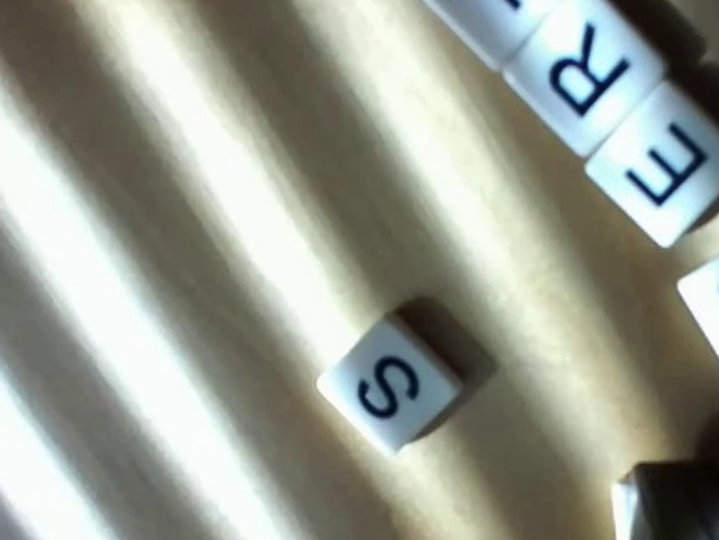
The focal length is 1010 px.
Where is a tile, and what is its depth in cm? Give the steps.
Location: (668, 162)
Edges: (622, 210), (712, 120)
Size in pixels = √((712 − 622)² + (210 − 120)²) = 127 px
Actual size ≈ 1.9 cm
Depth = focal length × actual size ÷ size in pixels = 1010 × 1.9 ÷ 127 = 15.1 cm
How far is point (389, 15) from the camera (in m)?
0.159
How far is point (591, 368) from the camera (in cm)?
17.1
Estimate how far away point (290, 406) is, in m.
0.181
